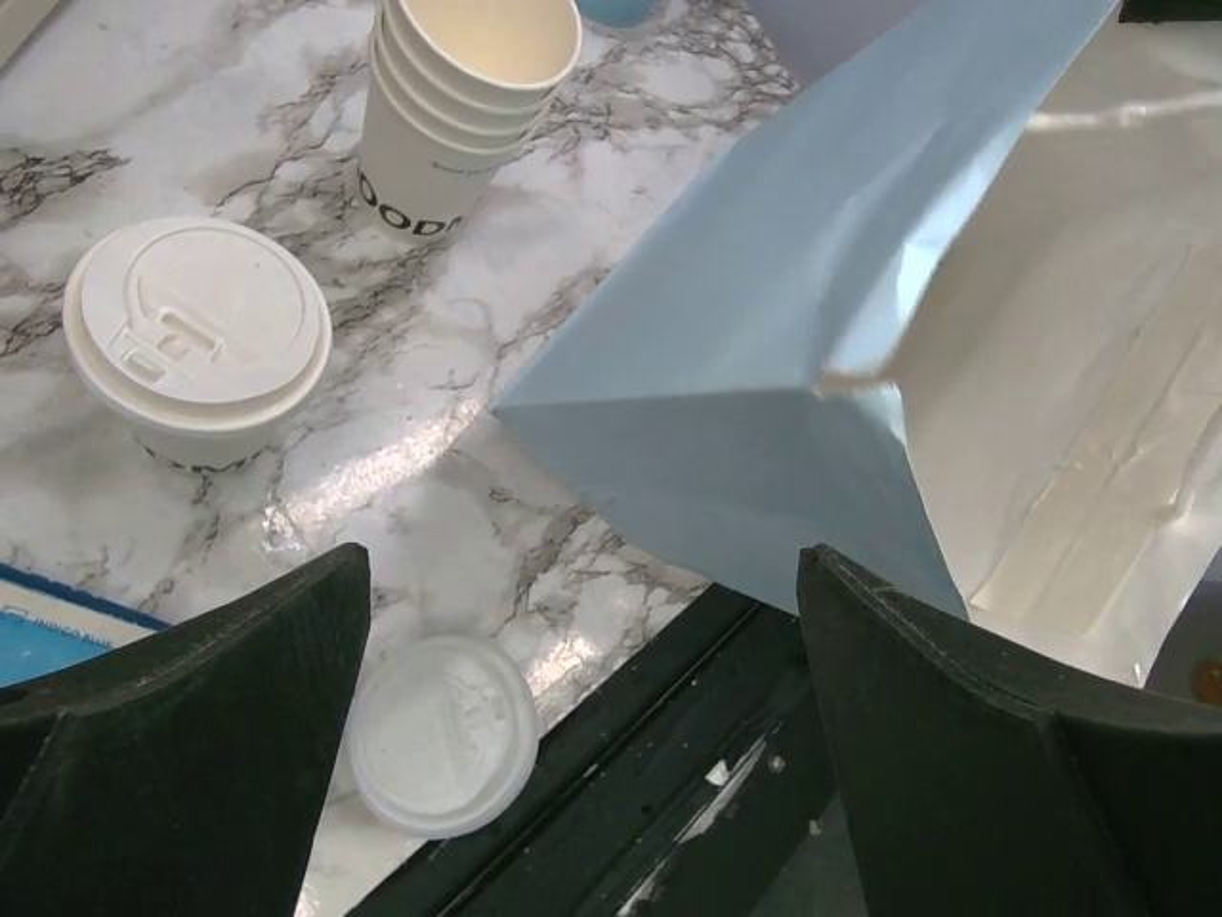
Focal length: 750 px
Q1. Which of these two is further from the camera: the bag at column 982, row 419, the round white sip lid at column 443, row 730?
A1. the round white sip lid

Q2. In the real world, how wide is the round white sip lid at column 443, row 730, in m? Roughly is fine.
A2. 0.09 m

